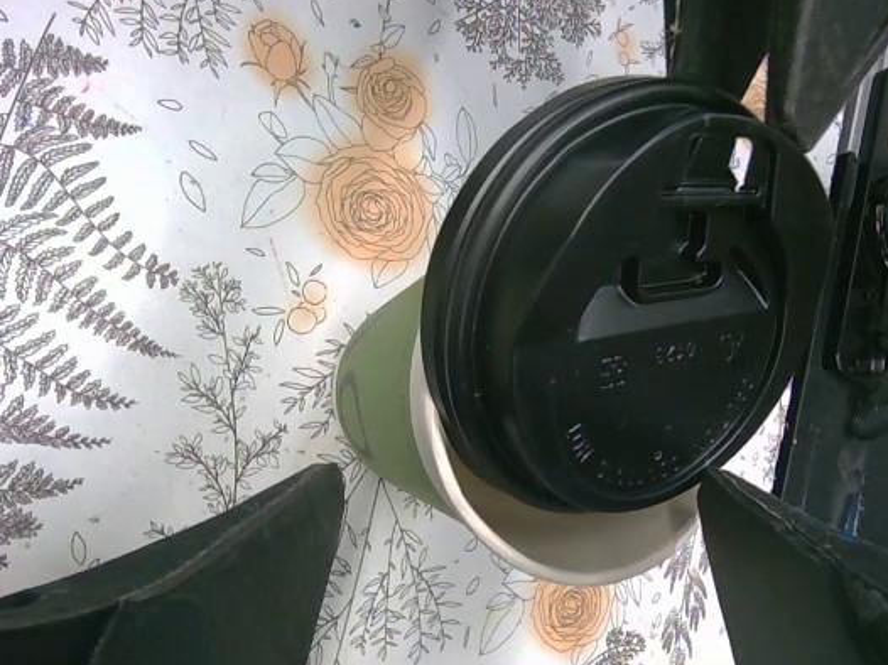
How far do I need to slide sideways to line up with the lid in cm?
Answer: right: 1.6
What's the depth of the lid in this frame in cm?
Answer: 11.0
